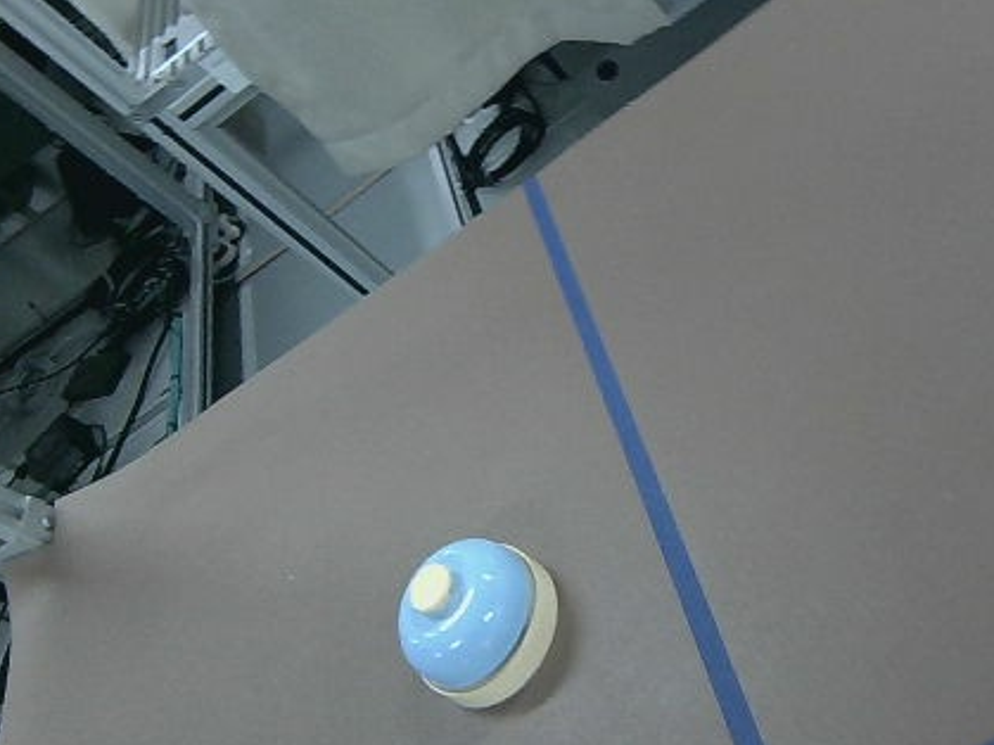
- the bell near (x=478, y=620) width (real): 0.062 m
